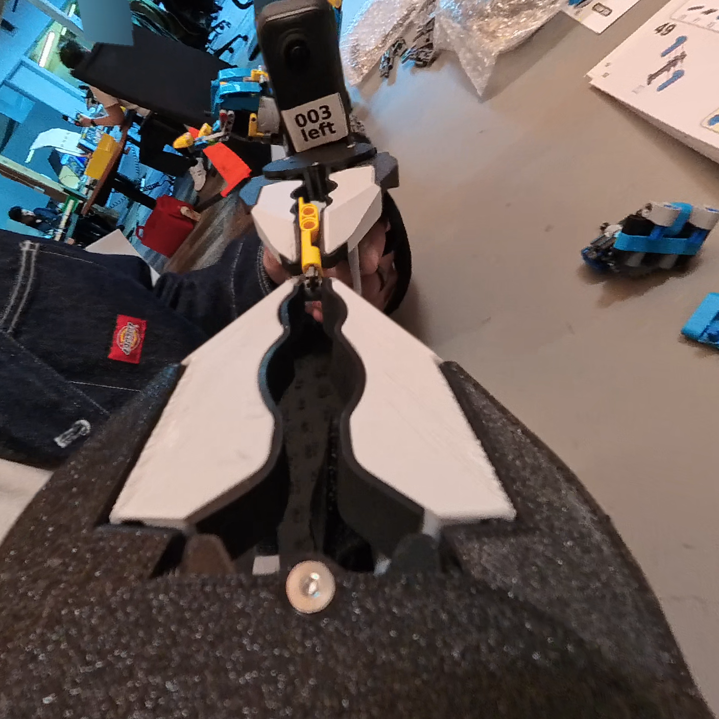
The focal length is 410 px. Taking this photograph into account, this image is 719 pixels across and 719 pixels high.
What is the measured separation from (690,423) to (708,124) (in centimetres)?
15.1

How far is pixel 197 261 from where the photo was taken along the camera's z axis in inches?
109.08

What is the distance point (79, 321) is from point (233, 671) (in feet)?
1.066

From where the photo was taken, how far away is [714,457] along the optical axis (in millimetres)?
201

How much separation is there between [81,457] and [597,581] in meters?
0.082

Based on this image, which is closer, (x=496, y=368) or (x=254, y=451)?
(x=254, y=451)

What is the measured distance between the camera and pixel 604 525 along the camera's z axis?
0.227 ft

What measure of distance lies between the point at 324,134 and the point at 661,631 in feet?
0.928

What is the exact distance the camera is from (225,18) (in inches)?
141.78

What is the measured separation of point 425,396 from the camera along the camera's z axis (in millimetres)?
88

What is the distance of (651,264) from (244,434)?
0.758ft

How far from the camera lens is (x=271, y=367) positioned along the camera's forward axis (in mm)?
95

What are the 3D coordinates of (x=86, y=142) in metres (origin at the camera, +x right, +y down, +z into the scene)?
(-2.297, -1.819, 3.020)

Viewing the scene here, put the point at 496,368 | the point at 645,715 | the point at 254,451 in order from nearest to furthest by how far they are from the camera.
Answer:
1. the point at 645,715
2. the point at 254,451
3. the point at 496,368

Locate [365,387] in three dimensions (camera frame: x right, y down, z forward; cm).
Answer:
(0.0, 0.5, 8.9)

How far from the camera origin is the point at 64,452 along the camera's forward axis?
0.811 ft

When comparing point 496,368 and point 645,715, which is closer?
point 645,715

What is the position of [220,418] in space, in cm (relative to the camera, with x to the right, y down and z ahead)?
(-2.8, 1.1, 7.9)

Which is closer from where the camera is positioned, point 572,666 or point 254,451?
point 572,666

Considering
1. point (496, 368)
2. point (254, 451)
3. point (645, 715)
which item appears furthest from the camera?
point (496, 368)

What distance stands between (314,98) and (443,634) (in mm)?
276

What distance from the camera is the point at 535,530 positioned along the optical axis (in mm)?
68

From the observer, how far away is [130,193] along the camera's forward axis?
307.5 cm
